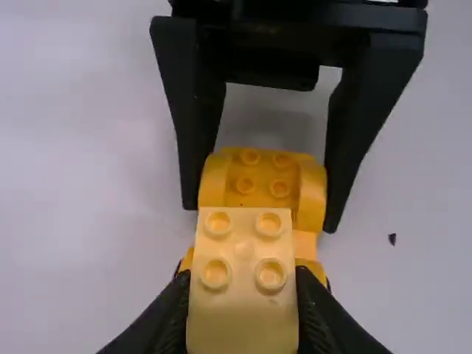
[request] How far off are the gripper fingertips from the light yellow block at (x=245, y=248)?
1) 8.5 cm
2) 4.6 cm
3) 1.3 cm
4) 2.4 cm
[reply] 3)
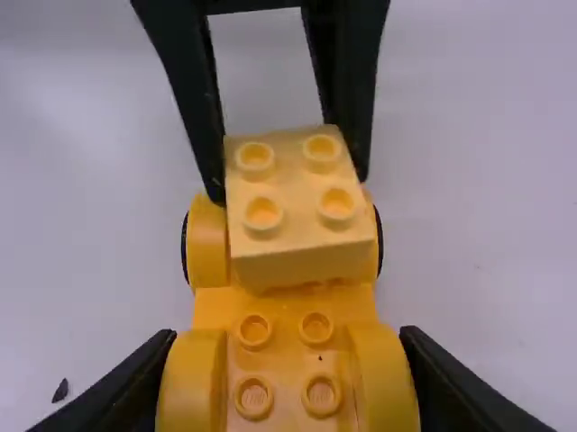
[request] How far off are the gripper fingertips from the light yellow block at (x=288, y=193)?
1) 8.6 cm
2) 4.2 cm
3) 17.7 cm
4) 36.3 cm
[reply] 2)
